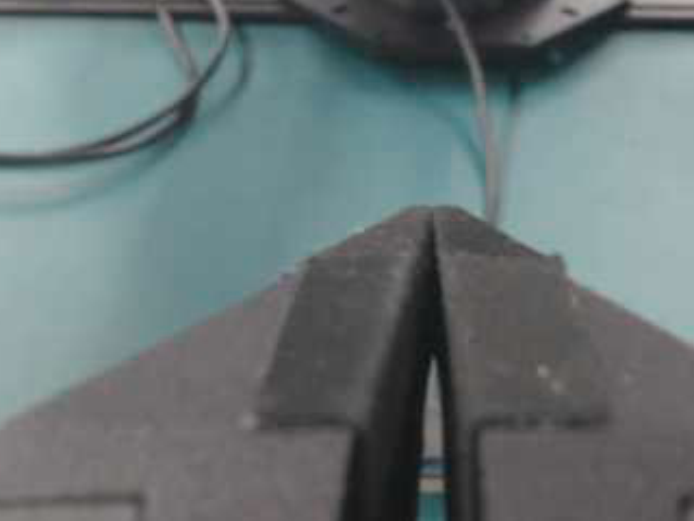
camera range to the spot at (x=378, y=3)	76 cm
camera range to the spot at (x=692, y=311)	56 cm
camera range to the spot at (x=252, y=185)	66 cm
camera range to the spot at (x=538, y=150)	67 cm
camera range to the spot at (x=94, y=215)	64 cm
